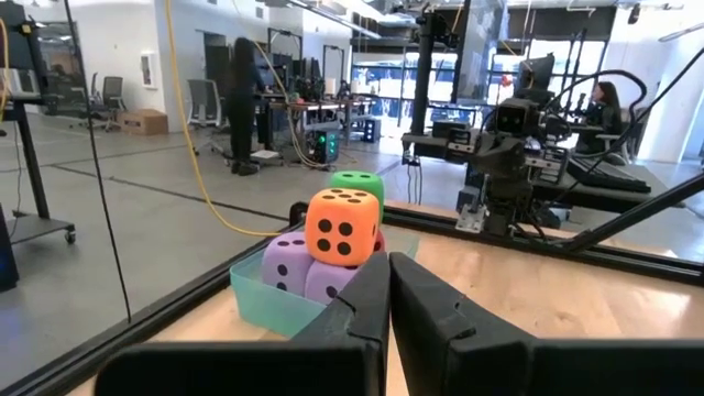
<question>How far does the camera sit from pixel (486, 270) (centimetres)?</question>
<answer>approximately 63.9 centimetres</answer>
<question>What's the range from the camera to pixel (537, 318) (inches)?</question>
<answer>approximately 19.9 inches</answer>
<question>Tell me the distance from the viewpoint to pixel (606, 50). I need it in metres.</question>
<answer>approximately 4.699 metres</answer>
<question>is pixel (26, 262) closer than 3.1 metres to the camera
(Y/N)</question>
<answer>Y</answer>
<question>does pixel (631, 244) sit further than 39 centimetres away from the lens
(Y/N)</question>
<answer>Y</answer>
